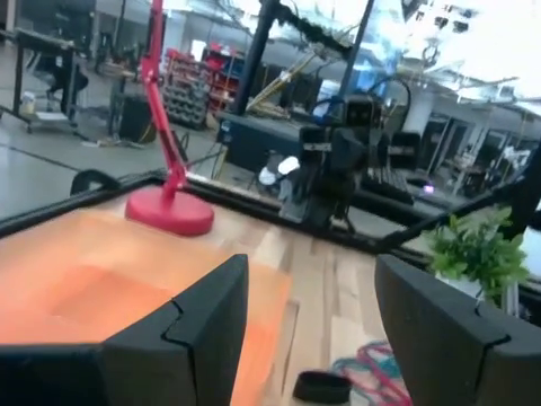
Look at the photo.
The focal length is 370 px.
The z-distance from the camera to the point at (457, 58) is 290.3 centimetres.
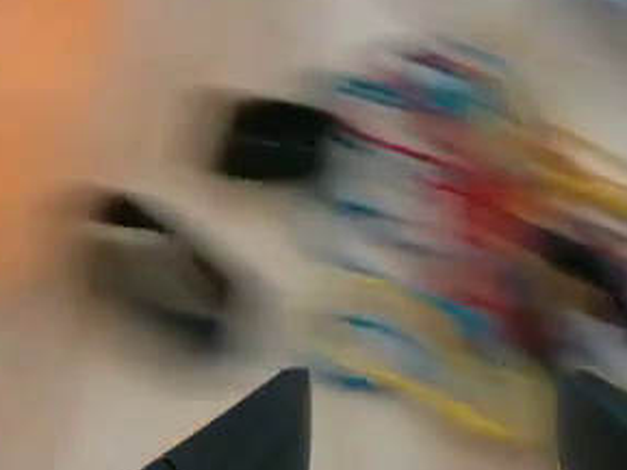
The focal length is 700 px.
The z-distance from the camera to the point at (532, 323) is 23.9 centimetres.
